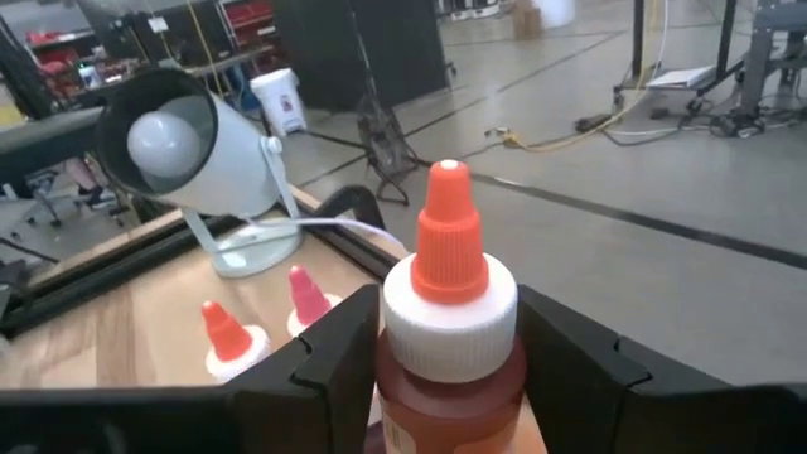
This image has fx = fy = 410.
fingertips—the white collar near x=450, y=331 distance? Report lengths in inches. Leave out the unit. 1.2
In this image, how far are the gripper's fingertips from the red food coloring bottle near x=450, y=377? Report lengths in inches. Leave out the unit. 1.1
